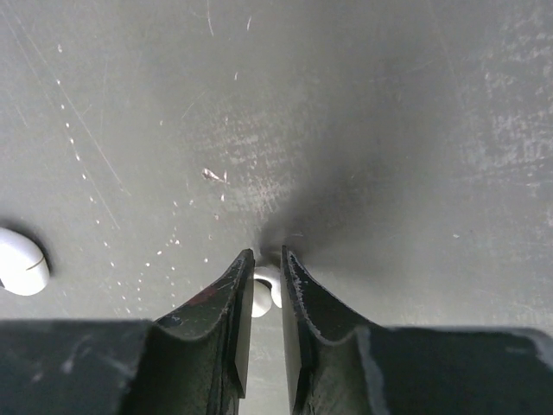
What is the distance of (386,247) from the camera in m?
0.130

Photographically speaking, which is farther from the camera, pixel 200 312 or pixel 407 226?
pixel 407 226

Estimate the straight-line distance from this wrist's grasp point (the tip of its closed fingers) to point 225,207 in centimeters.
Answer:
2.9

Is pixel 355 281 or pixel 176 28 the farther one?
pixel 355 281

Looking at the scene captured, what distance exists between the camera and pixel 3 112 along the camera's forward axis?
0.182 m

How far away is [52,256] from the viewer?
23.3 cm

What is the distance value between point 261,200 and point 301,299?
0.060 m

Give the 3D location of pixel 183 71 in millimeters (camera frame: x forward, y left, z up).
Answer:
(129, 35, 53)

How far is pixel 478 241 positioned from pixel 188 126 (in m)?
0.117

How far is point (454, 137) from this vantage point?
103 millimetres

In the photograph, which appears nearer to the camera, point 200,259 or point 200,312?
point 200,312

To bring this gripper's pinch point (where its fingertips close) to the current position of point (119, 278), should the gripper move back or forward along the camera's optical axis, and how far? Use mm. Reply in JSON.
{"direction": "forward", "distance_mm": 63}

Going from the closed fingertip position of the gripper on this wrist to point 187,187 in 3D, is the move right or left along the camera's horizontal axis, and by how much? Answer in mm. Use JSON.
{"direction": "left", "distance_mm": 37}

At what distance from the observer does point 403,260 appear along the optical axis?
129 mm

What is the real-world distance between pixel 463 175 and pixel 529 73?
3.2 centimetres

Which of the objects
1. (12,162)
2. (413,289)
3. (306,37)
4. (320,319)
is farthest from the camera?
(12,162)

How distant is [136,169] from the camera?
162 mm

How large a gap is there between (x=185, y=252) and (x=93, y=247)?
0.073m

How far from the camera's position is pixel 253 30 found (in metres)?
0.112

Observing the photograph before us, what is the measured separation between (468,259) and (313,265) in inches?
2.35

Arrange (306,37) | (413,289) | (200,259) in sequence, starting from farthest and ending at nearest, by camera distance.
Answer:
(200,259) → (413,289) → (306,37)

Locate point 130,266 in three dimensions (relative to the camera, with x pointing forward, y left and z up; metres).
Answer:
(0.202, 0.088, -0.034)

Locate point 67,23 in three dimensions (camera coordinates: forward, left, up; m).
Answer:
(0.139, 0.087, 0.077)

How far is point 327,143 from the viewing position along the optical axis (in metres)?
0.120

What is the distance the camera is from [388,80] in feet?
0.338

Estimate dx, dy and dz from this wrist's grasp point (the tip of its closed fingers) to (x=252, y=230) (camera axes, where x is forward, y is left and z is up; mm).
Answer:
(2, 7, 11)

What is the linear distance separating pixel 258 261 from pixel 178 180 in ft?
0.173
